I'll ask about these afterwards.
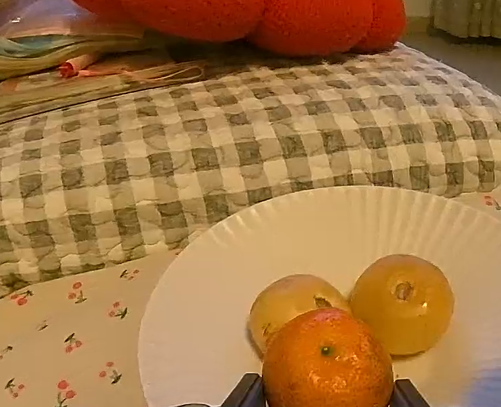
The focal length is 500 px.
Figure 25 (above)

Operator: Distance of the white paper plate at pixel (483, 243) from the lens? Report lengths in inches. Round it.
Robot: 10
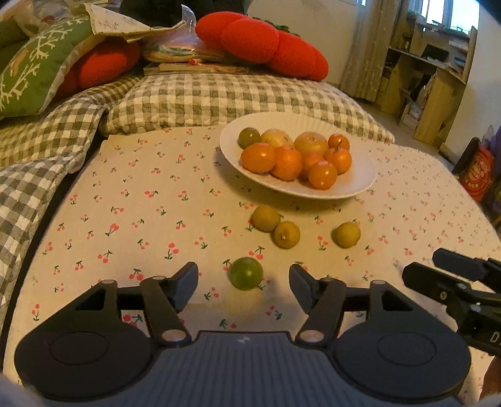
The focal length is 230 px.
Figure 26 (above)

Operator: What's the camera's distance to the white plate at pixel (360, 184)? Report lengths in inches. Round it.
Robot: 10
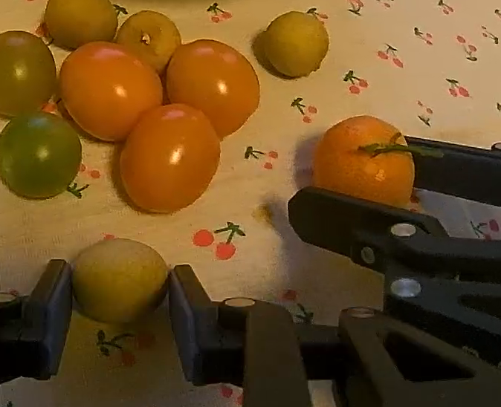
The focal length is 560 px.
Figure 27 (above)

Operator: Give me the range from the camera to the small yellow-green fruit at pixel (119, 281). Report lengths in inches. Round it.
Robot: 6
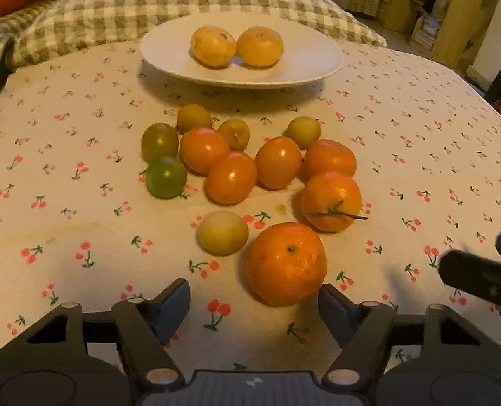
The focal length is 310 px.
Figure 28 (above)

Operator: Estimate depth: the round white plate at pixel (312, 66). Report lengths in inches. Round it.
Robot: 12
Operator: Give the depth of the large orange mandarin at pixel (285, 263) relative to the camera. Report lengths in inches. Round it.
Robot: 5
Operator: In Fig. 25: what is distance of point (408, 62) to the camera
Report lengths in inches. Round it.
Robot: 18
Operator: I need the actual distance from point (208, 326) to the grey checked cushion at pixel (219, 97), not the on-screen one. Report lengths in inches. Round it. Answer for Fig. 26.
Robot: 14
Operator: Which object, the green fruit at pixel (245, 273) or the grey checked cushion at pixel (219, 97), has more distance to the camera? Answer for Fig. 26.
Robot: grey checked cushion
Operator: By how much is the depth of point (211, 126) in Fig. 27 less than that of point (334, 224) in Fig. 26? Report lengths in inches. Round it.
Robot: 3
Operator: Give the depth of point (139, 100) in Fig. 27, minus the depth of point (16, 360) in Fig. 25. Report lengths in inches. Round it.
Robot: -3
